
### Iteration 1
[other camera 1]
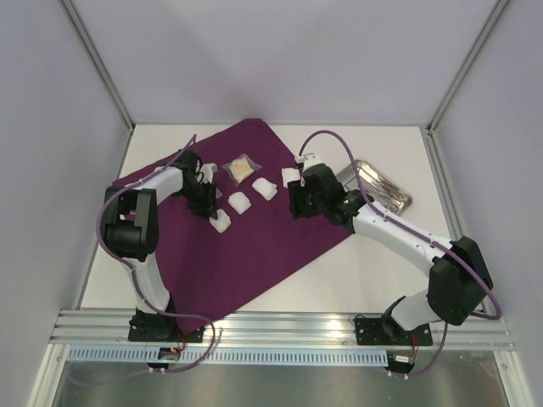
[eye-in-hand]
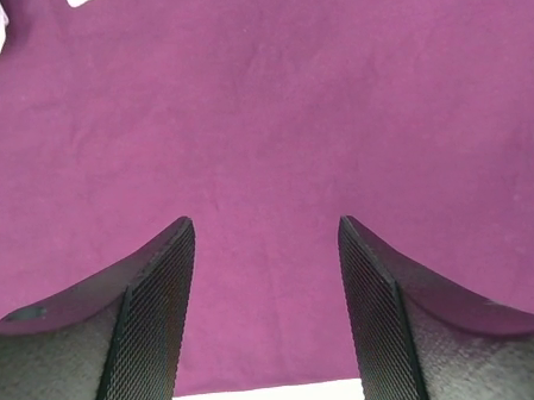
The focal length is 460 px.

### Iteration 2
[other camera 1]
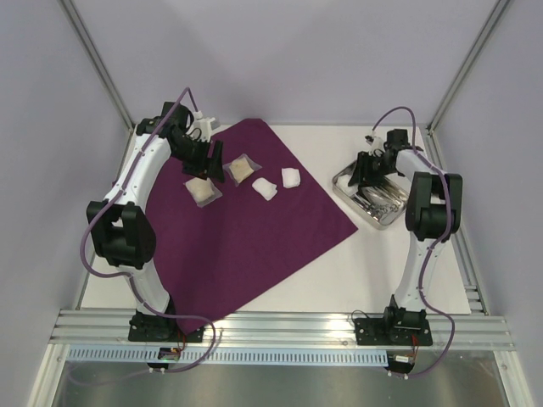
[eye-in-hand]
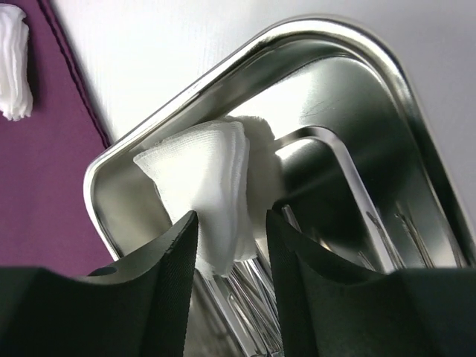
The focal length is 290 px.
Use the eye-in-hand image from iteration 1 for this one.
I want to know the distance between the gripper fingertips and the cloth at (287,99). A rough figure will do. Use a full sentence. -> The distance from the fingertips to the cloth at (287,99) is 136 mm.
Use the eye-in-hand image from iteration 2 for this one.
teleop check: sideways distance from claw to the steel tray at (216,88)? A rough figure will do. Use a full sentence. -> Taken left-right from the claw, the steel tray at (216,88) is located 6 mm left.
